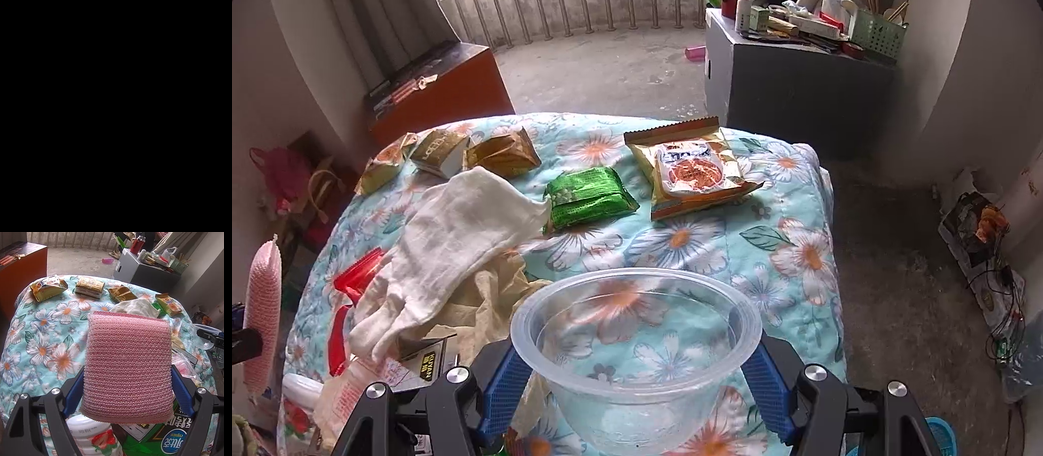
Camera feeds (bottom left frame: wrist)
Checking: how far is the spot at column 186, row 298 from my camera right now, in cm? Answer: 116.4
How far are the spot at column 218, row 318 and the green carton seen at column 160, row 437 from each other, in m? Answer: 1.586
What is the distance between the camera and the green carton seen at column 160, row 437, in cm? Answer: 15.5
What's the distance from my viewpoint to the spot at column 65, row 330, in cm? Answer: 23.8
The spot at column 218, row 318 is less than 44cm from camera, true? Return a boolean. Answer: False
